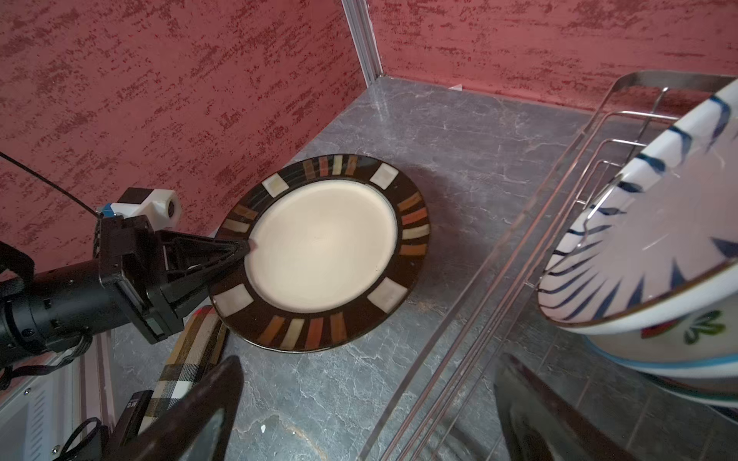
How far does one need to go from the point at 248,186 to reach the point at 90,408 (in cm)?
40.2

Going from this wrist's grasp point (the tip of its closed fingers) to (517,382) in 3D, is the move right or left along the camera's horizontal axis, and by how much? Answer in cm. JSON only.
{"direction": "right", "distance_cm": 4.8}

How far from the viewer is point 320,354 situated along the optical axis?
0.984 ft

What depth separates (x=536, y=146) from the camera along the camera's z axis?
36.6 centimetres

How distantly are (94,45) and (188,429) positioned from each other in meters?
0.497

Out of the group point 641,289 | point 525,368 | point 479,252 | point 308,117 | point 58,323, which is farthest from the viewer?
point 308,117

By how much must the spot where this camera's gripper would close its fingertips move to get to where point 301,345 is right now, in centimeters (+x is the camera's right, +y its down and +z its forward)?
(-4.8, 3.8, 10.7)

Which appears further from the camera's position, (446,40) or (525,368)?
(446,40)

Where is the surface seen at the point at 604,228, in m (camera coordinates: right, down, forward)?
(0.215, 0.004, 0.231)

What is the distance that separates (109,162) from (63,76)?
110mm

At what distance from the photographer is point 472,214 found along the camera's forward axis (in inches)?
13.36

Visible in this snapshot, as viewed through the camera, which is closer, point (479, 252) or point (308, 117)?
point (479, 252)

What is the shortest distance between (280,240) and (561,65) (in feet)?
1.494

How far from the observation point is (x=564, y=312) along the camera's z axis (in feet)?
0.635

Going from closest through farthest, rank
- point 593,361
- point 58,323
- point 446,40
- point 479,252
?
point 58,323 < point 593,361 < point 479,252 < point 446,40

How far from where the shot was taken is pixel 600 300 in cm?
16.9

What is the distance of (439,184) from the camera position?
38.5 centimetres

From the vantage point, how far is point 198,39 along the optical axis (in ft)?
1.349

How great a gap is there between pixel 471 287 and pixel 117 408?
48.6cm

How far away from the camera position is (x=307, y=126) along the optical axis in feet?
1.992

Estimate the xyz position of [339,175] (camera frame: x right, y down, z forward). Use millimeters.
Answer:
(-31, -57, 323)

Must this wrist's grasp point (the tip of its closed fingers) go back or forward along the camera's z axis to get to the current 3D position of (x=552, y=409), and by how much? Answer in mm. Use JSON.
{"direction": "back", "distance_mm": 27}

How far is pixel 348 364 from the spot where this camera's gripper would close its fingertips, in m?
0.214

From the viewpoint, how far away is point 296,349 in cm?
19.9

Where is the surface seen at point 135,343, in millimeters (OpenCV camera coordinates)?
(-355, 174, 401)

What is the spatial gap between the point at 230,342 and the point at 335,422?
0.179m

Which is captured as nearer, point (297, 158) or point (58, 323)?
point (58, 323)
